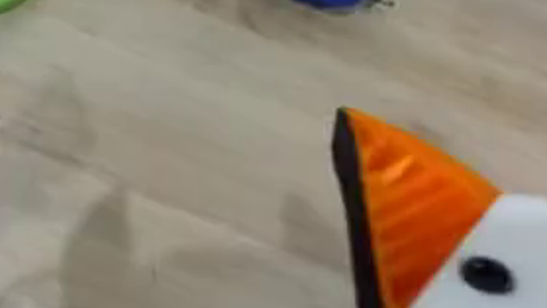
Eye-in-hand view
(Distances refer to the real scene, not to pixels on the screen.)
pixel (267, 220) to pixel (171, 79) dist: 11.7 cm
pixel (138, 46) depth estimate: 49.4 cm
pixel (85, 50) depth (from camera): 48.4 cm
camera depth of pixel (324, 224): 50.9 cm
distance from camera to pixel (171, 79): 49.6 cm
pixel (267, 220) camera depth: 50.0 cm
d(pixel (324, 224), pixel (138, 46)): 17.7 cm
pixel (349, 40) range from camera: 53.1 cm
